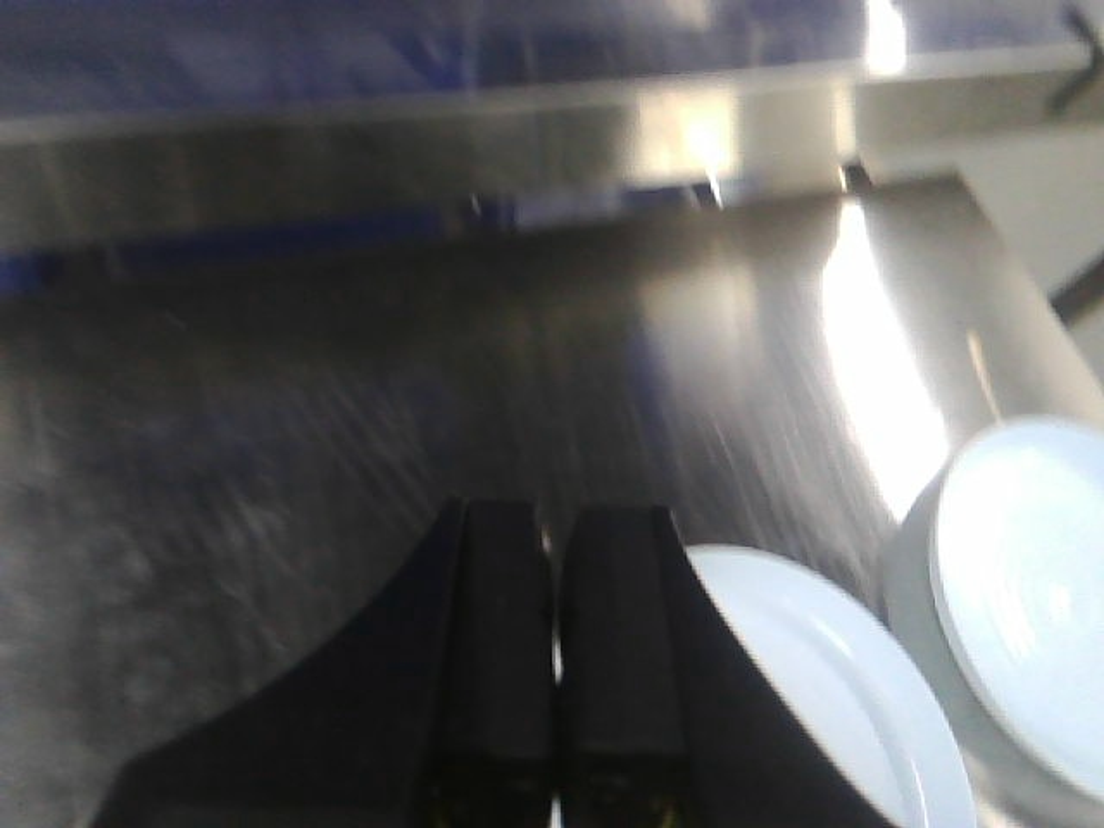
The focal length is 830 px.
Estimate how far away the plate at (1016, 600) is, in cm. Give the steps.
Real span ≈ 15.1 cm
Opposite edges: (1016, 421), (1016, 742)
Apparent span = 742 − 421 = 321 px
Depth = focal length × real span / apparent span = 830 × 15.1 / 321 = 39.0 cm
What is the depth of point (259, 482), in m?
0.348
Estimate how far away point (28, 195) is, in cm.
29.7
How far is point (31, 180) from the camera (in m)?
0.292
